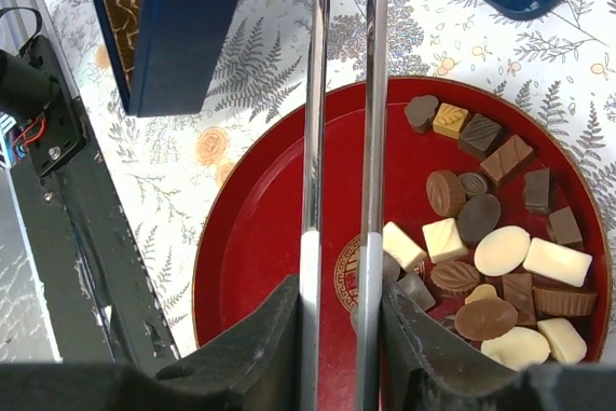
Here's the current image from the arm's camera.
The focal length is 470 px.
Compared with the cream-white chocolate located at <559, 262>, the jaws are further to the left in the image.
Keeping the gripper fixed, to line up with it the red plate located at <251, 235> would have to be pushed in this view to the right.
